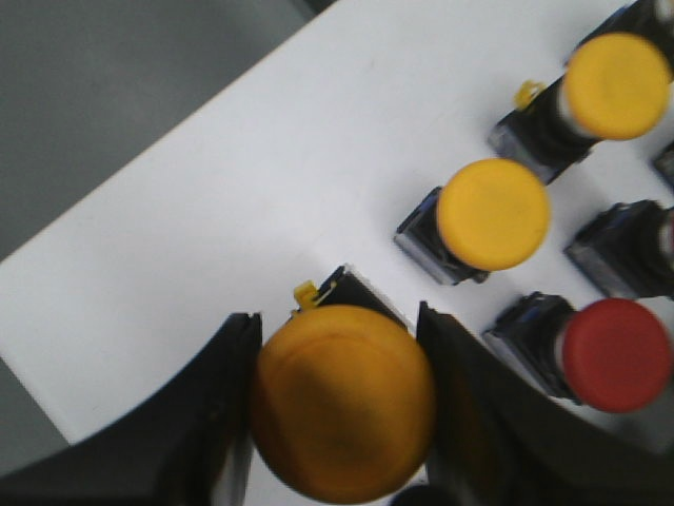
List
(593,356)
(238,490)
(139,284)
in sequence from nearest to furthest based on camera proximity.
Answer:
(238,490) → (593,356) → (139,284)

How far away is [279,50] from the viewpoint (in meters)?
0.258

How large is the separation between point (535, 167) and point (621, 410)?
0.363 ft

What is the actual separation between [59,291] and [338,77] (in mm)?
164

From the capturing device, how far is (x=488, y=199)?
17.6cm

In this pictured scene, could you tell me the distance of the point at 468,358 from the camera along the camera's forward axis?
0.097m

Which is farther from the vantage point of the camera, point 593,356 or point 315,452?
point 593,356

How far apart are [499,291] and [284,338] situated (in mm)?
168

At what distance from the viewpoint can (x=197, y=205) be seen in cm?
24.4

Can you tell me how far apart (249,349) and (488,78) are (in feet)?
0.686

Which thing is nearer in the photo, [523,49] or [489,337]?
[489,337]

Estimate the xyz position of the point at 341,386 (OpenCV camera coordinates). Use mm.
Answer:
(1, 32, 104)

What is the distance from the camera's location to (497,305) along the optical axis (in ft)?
0.821

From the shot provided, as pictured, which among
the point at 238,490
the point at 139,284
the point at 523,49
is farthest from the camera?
the point at 523,49

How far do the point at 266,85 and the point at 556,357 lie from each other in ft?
0.577

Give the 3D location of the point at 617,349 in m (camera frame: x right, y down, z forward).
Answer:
(0.093, 0.040, 0.173)

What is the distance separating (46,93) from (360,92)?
99.3 centimetres

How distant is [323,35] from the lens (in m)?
0.260

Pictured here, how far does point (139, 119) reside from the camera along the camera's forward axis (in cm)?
103.8

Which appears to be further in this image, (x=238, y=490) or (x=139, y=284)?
(x=139, y=284)

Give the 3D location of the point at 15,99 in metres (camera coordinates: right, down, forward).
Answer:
(-0.635, -0.256, 1.025)

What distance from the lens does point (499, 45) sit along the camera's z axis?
267 mm

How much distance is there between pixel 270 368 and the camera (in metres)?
0.107
